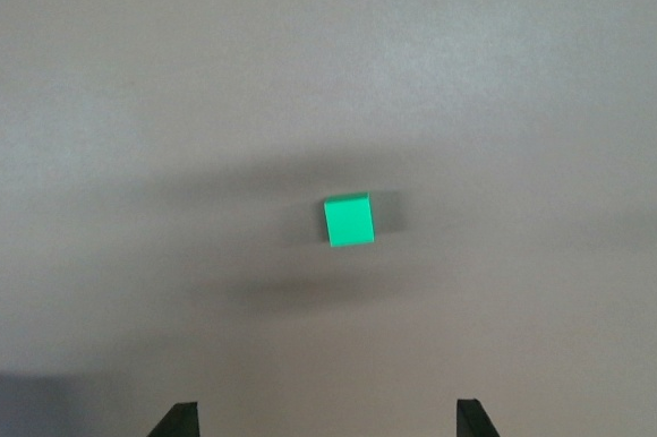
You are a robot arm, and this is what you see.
> So how far away from us is the green cube located at column 348, row 213 in this picture in cm?
34.8 cm
> Can you tell whether the green cube located at column 348, row 213 is broader than 9 cm? Write 1 for yes and 0 for no.
0
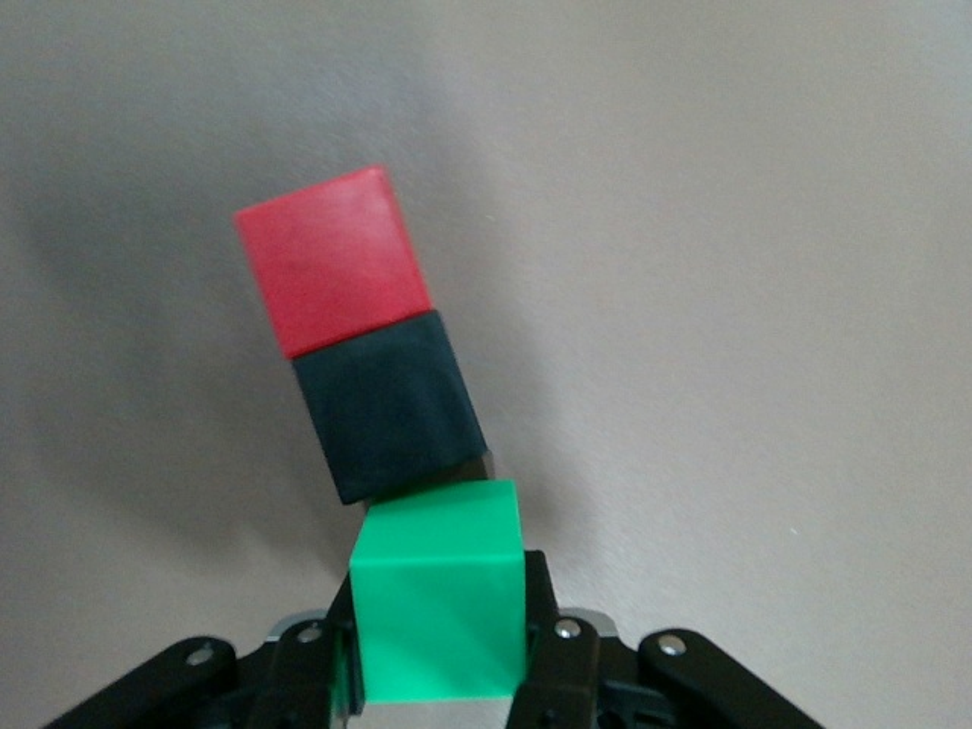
> So how far away from us is the green cube located at column 436, row 561 in this picture in cm?
12.0 cm
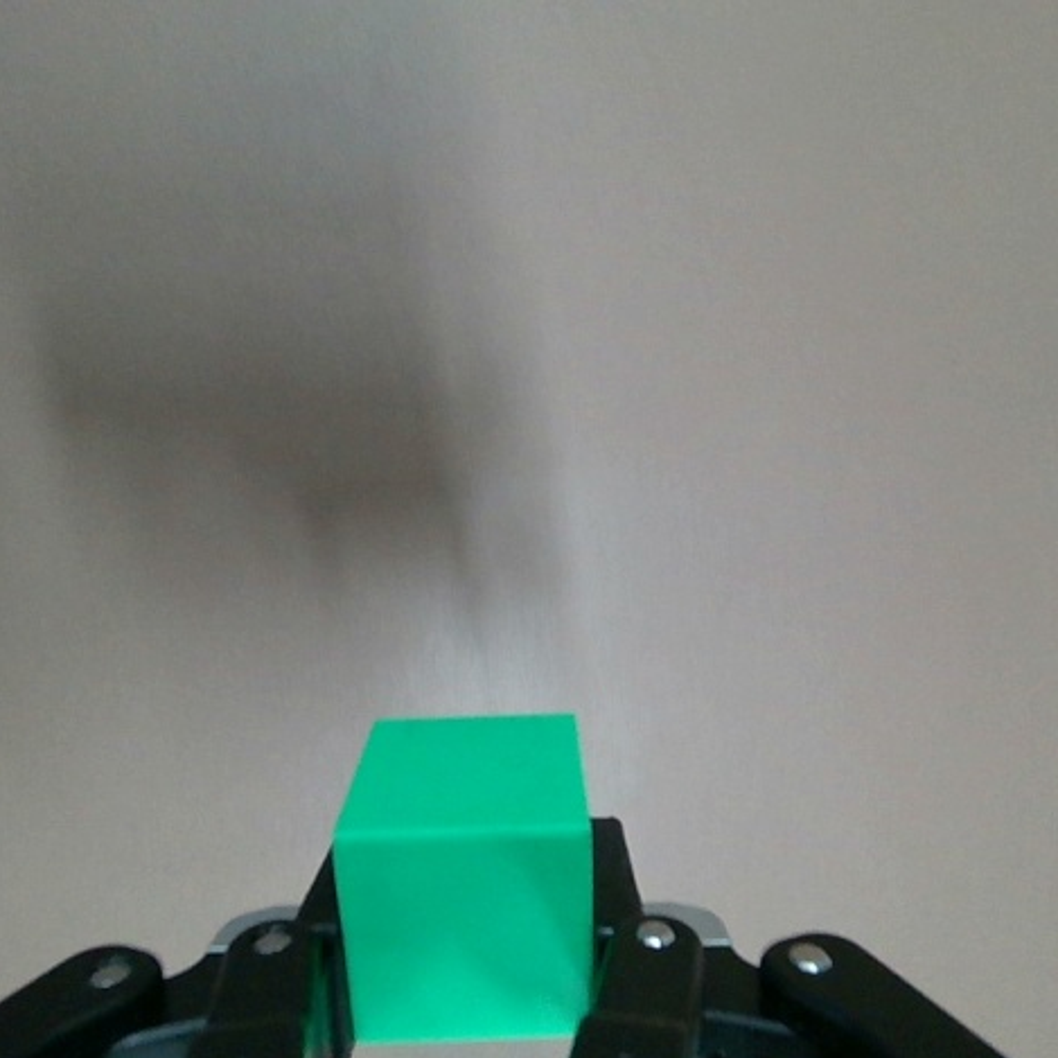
> So how far away from us is the green cube located at column 461, row 835 in this picture in cm?
12.0 cm
